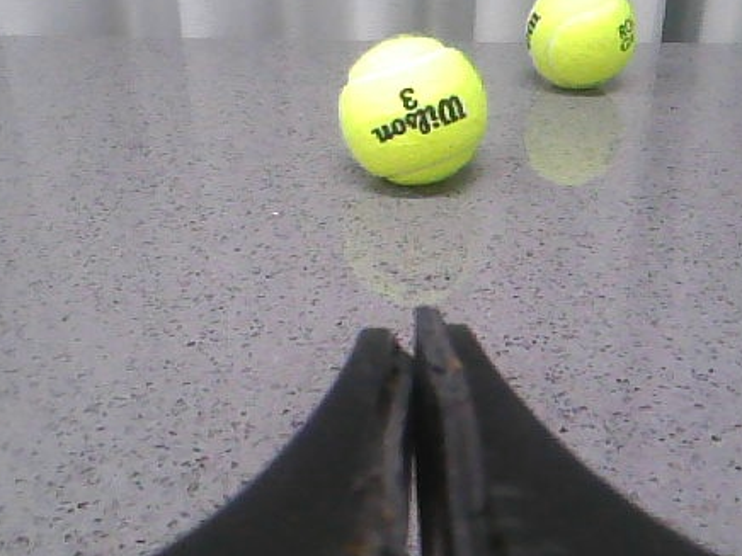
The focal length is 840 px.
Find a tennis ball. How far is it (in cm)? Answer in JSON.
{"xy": [581, 24], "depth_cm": 46.4}
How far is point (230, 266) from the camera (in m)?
0.312
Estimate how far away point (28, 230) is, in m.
0.339
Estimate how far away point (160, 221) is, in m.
0.346
